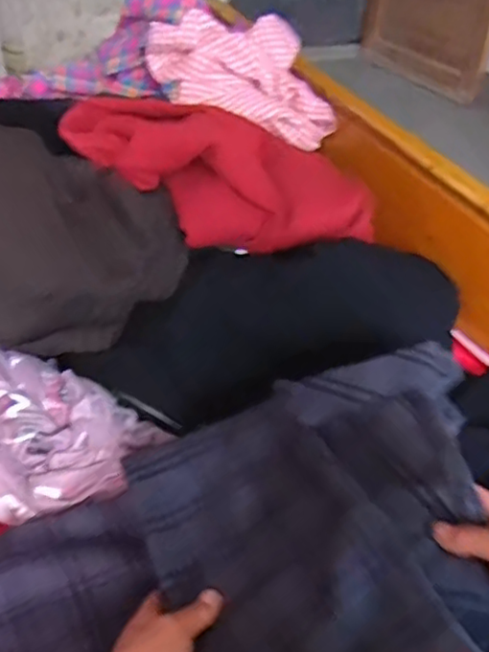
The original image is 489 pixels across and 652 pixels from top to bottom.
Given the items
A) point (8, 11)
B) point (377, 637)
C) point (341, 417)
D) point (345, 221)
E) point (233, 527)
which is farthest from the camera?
point (8, 11)

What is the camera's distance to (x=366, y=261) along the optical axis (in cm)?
69.7

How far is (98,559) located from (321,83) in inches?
29.94

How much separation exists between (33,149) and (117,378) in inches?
10.59

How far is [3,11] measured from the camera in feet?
7.85

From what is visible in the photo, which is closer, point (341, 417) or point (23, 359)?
point (341, 417)

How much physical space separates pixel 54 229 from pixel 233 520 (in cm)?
37.6

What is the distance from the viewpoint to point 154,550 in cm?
49.3

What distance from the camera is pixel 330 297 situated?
0.68 meters

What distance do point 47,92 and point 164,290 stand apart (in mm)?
584

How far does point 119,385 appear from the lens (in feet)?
2.35

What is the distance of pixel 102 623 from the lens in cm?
48.6

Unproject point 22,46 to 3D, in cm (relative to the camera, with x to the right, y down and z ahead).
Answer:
(-83.0, -104.4, 246.1)

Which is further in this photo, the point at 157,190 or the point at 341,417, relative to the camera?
the point at 157,190

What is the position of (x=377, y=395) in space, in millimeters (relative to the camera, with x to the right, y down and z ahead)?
(114, 60, 556)

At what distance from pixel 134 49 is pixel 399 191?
51.9cm

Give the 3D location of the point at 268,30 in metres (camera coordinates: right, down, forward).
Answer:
(0.035, -0.426, 0.956)

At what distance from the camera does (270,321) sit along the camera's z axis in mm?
707

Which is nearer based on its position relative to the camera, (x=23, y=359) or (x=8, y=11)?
(x=23, y=359)

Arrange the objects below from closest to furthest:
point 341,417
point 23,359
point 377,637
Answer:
point 377,637
point 341,417
point 23,359

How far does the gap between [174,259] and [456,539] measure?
16.62 inches

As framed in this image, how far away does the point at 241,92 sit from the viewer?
962 millimetres

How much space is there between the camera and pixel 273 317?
27.79 inches
